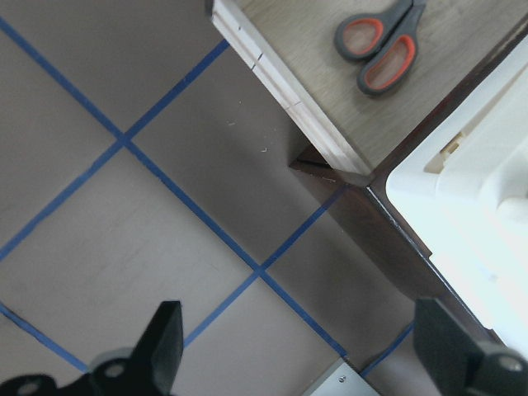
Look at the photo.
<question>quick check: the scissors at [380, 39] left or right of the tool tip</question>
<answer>Right</answer>
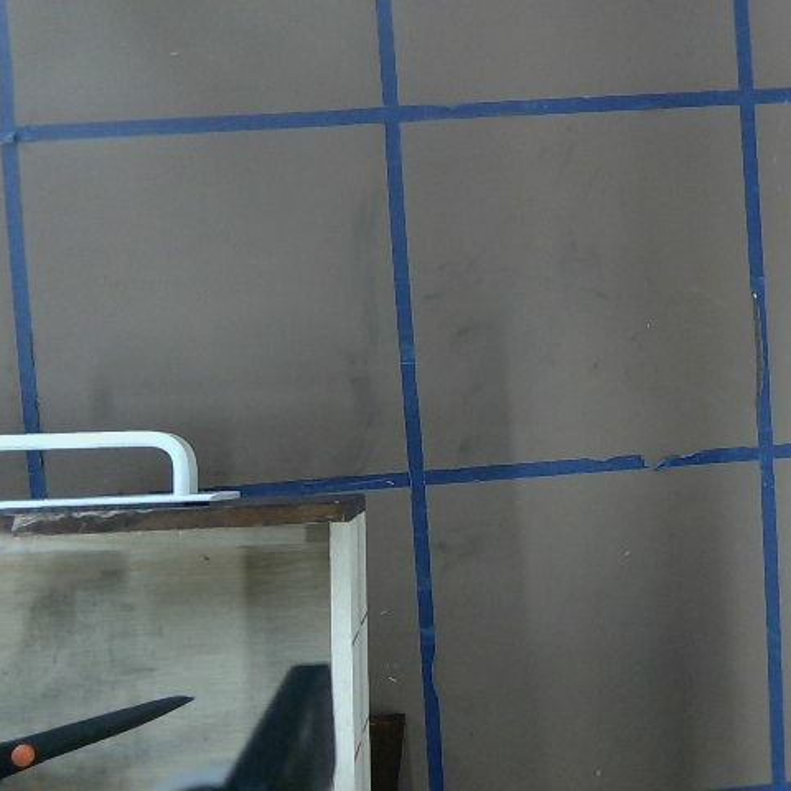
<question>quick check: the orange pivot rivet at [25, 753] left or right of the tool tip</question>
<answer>Left</answer>
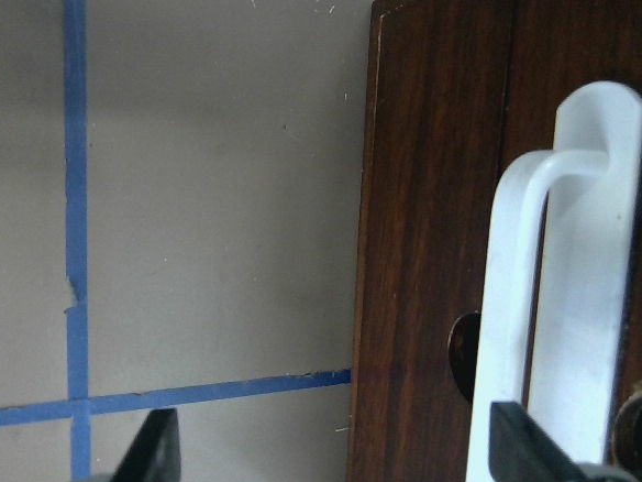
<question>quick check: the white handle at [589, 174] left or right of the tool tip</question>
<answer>Right</answer>
